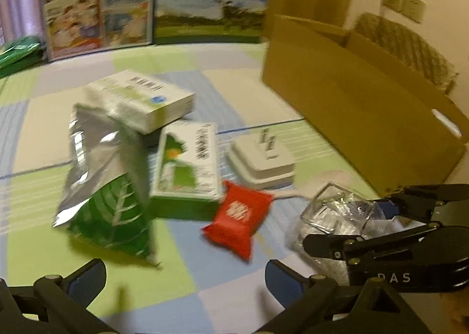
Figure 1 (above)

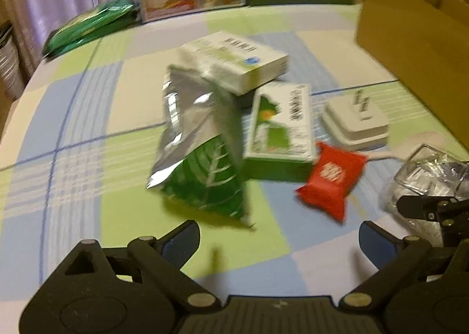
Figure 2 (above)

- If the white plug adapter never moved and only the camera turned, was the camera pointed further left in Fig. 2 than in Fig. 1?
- yes
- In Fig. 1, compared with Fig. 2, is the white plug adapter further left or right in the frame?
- left
